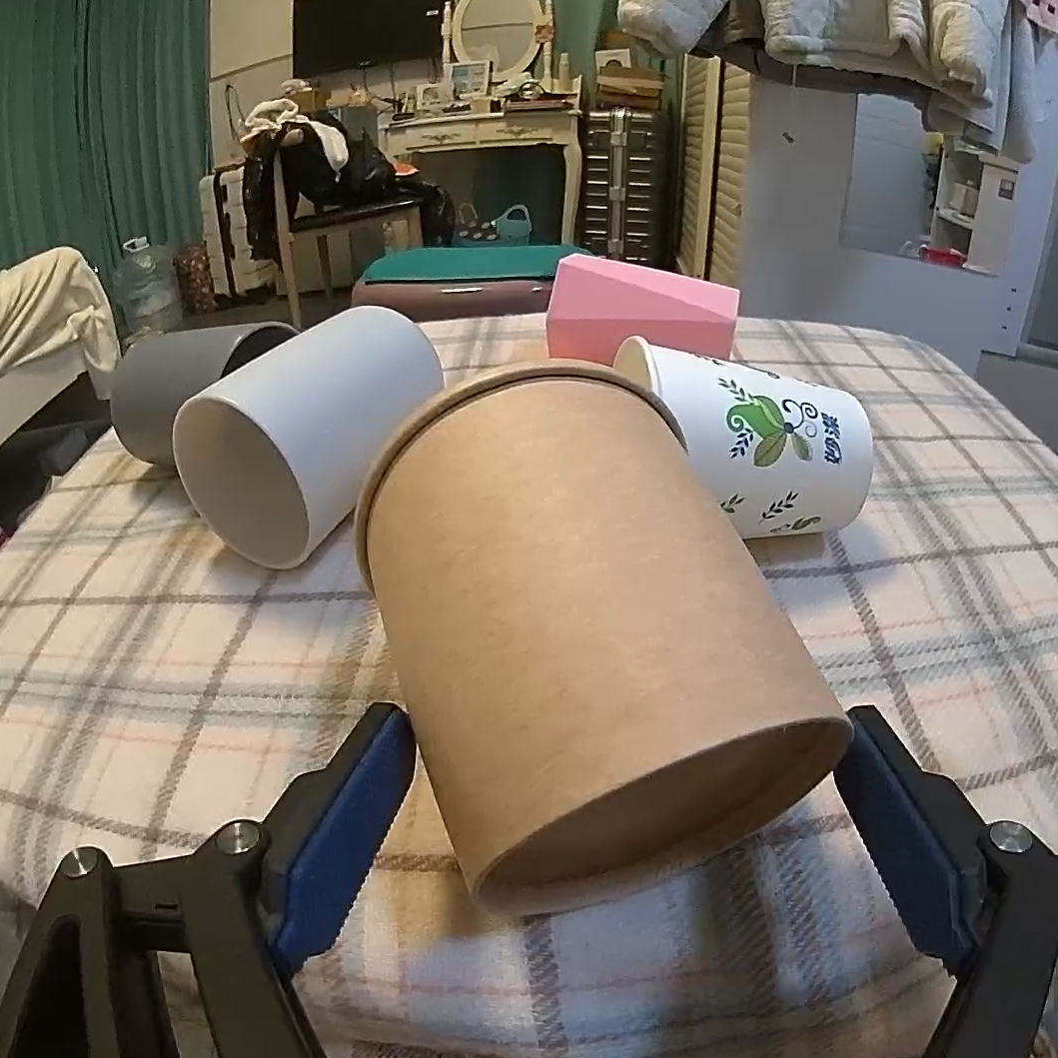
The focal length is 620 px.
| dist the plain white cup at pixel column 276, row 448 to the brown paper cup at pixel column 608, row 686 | 14 cm |
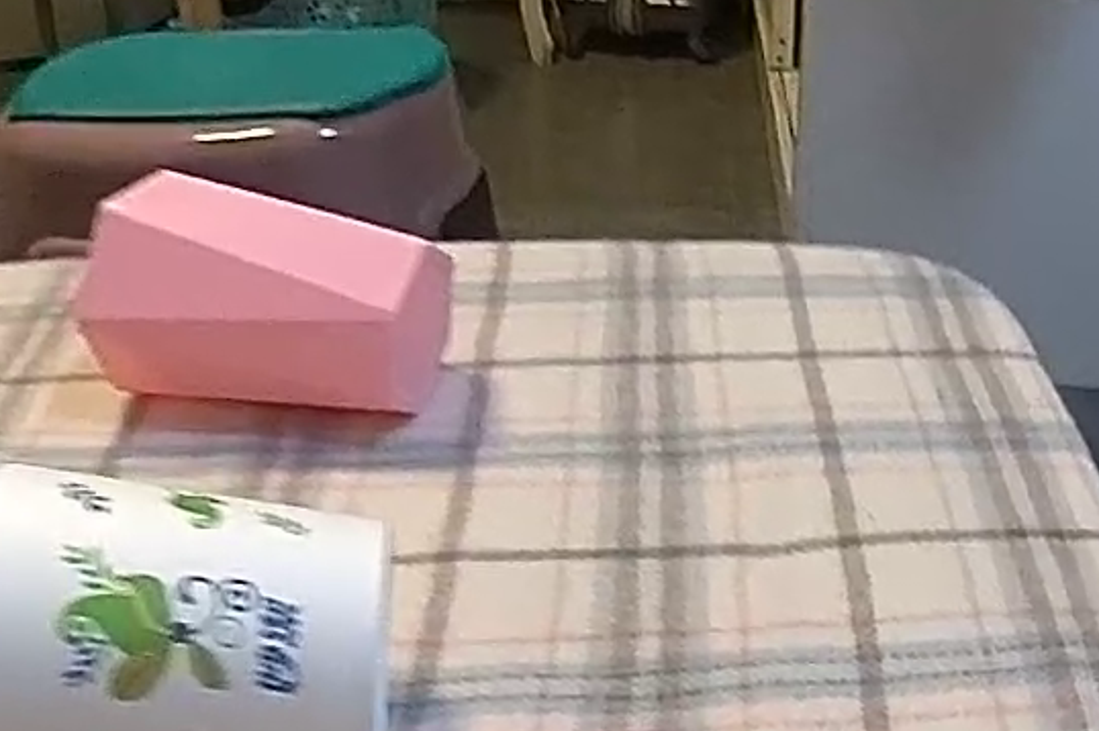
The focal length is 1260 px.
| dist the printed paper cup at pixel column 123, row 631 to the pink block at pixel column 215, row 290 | 15 cm |
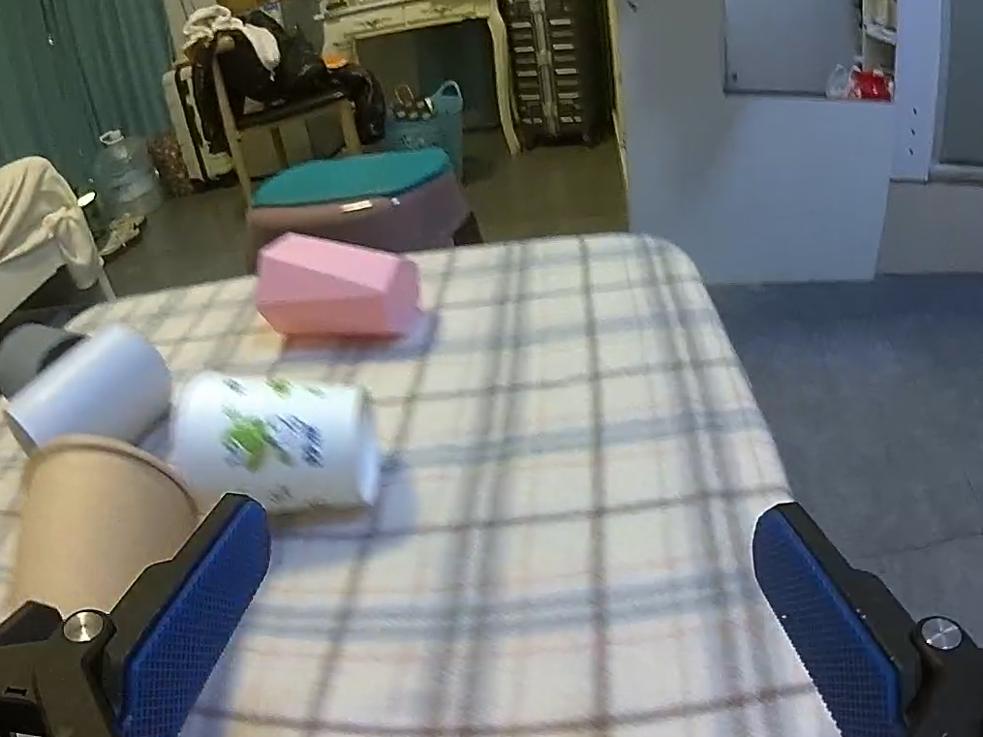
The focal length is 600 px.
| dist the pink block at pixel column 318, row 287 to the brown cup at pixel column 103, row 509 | 20 cm |
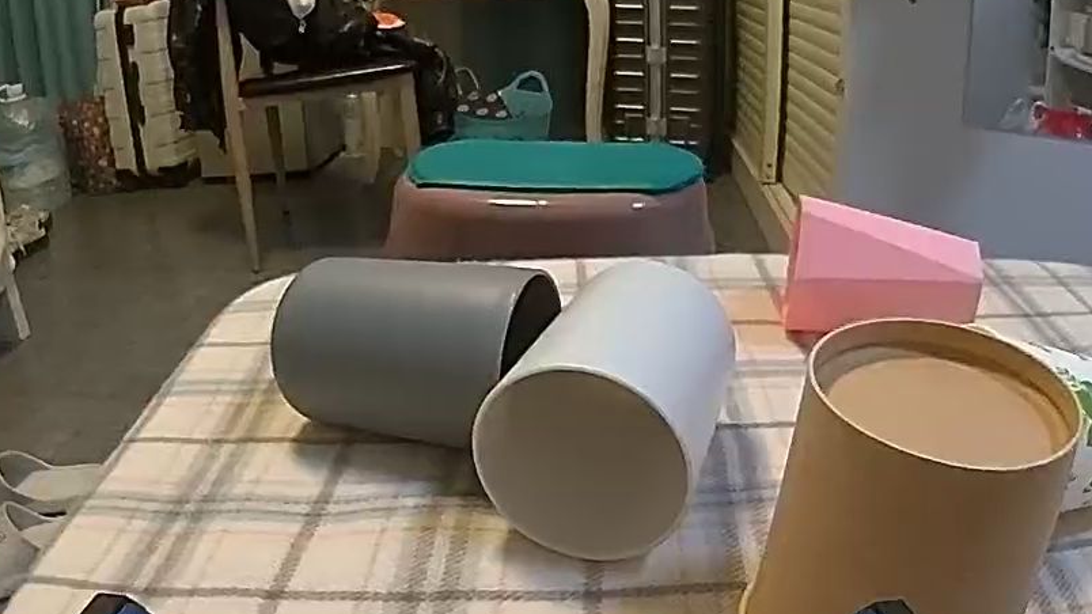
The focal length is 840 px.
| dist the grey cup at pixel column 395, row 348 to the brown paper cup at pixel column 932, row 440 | 19 cm |
